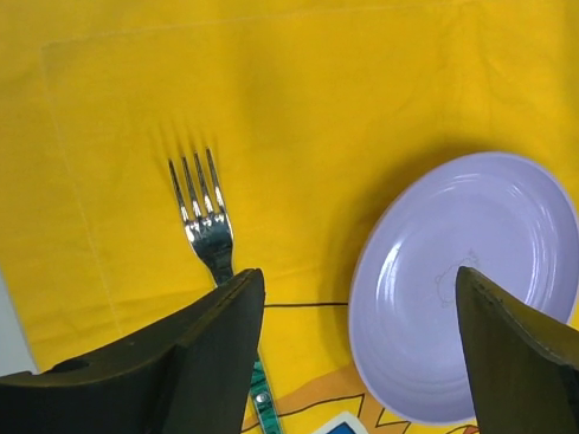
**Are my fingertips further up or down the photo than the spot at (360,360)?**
In the photo, the fingertips appear further up.

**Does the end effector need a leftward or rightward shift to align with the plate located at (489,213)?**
From the hand's current position, the plate located at (489,213) is to the right.

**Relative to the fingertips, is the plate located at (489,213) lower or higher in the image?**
The plate located at (489,213) is higher in the image.

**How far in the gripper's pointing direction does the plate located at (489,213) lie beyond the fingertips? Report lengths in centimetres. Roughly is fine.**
Along the gripper's pointing direction, the plate located at (489,213) lies ahead of the fingertips by 14 cm.

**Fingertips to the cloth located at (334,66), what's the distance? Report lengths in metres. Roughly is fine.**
From the end effector fingertips to the cloth located at (334,66) it is 0.16 m.

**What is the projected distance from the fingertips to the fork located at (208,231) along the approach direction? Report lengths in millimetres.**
Along where the gripper points, the separation between its tips and the fork located at (208,231) is 80 mm.

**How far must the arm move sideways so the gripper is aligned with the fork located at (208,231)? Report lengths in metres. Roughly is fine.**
Centering the tool tip on the fork located at (208,231) calls for a sideways translation of 0.08 m left.

